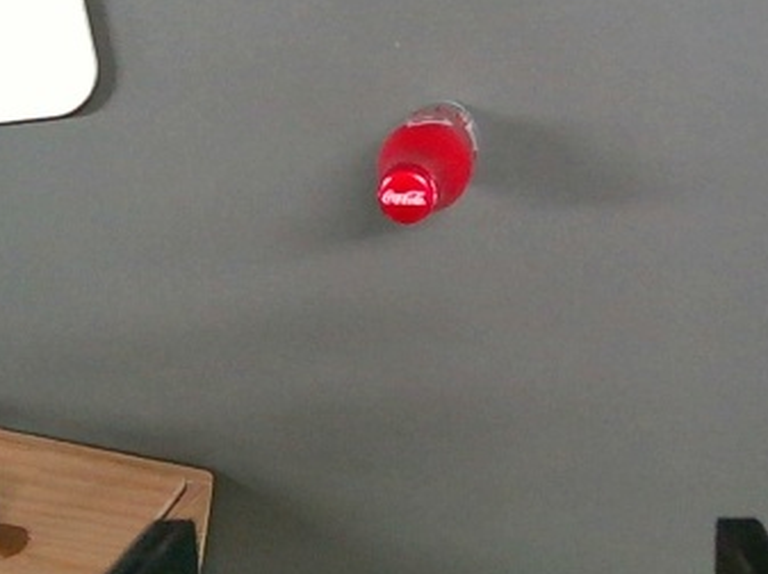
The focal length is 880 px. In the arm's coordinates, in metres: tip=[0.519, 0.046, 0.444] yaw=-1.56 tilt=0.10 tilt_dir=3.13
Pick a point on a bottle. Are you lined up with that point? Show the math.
Bottle: at (429, 153)
Going straight down, the gripper lands at: (492, 158)
Gap right in the image ≈ -0.029 m
Gap up in the image ≈ 0.024 m
Image right, in the arm's axes = (cos(yaw), sin(yaw)) = (cos(-1.56), sin(-1.56)) = (0.011, -1.000)
Image up, in the arm's axes = (-sin(yaw), cos(yaw)) = (1.000, 0.011)
Move = gap right · image right + gap up · image up = -0.029 · (0.011, -1.000) + 0.024 · (1.000, 0.011) = (0.024, 0.029) m
Goal = tip + move = (0.519, 0.046) + (0.024, 0.029) = (0.543, 0.075) m
Length of the move = √(0.024² + 0.029²) = 0.038 m
Lined up (within 0.02 m)? 0.038 ≥ 0.02, so no
